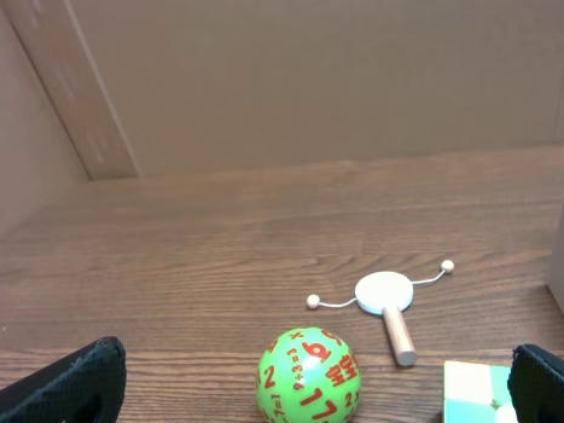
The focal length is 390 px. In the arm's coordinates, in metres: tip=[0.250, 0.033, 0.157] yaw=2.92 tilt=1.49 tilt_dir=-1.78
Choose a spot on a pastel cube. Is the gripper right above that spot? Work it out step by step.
Pastel cube: pixel (481, 397)
Where the gripper would land: below the image
Offset right in the image ≈ 0.071 m
Offset up in the image ≈ 0.064 m
Image right, in the arm's axes = (cos(yaw), sin(yaw)) = (cos(2.92), sin(2.92)) = (-0.976, 0.220)
Image up, in the arm's axes = (-sin(yaw), cos(yaw)) = (-0.220, -0.976)
Move = offset right · image right + offset up · image up = 0.071 · (-0.976, 0.220) + 0.064 · (-0.220, -0.976) = (-0.083, -0.047) m
New position = tip + move = (0.250, 0.033) + (-0.083, -0.047) = (0.167, -0.014) m
Distance to move = √((-0.083)² + (-0.047)²) = 0.095 m
Lined up (within 0.02 m)? 0.095 ≥ 0.02, so no
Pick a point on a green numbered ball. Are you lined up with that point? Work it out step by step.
Green numbered ball: pixel (309, 381)
Where the gripper would land: below the image
Offset right in the image ≈ -0.019 m
Offset up in the image ≈ 0.076 m
Image right, in the arm's axes = (cos(yaw), sin(yaw)) = (cos(2.92), sin(2.92)) = (-0.976, 0.220)
Image up, in the arm's axes = (-sin(yaw), cos(yaw)) = (-0.220, -0.976)
Move = offset right · image right + offset up · image up = -0.019 · (-0.976, 0.220) + 0.076 · (-0.220, -0.976) = (0.002, -0.078) m
New position = tip + move = (0.250, 0.033) + (0.002, -0.078) = (0.252, -0.045) m
Distance to move = √(0.002² + (-0.078)²) = 0.078 m
Lined up (within 0.02 m)? 0.078 ≥ 0.02, so no
